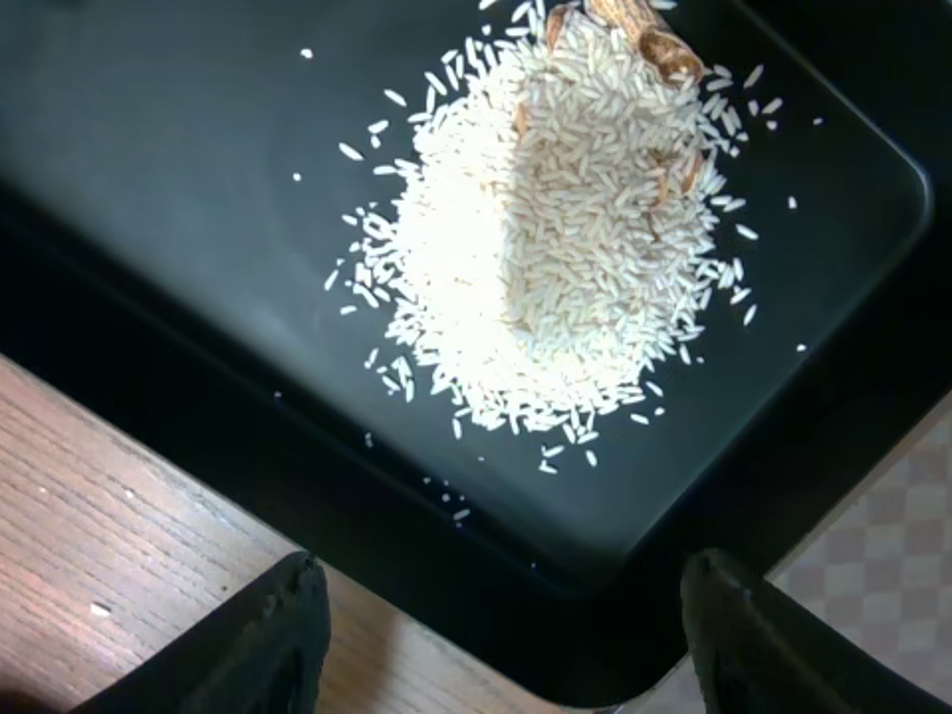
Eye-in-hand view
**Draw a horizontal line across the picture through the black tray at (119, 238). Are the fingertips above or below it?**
below

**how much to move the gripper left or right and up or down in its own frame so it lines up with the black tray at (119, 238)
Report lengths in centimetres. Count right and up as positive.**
[-10.9, 2.2]

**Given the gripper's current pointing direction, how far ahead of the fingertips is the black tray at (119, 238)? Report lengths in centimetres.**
10.9

